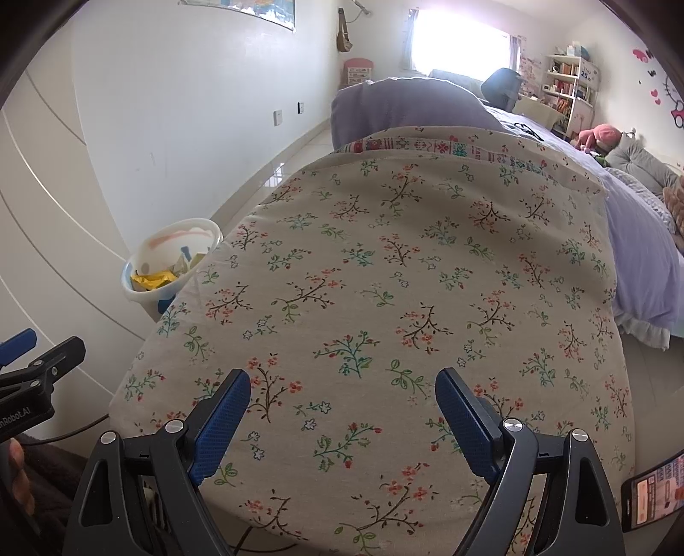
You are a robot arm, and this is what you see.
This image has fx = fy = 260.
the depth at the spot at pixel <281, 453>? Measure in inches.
6.7 inches or so.
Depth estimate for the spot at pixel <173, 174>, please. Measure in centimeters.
About 60.7 centimeters from the camera.
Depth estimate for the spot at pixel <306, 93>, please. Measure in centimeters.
The spot at pixel <306, 93> sits about 143.1 centimeters away.
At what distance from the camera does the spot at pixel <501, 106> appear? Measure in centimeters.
Its depth is about 143.9 centimeters.
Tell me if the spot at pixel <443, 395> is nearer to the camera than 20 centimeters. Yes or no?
yes
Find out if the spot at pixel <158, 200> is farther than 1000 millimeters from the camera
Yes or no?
no
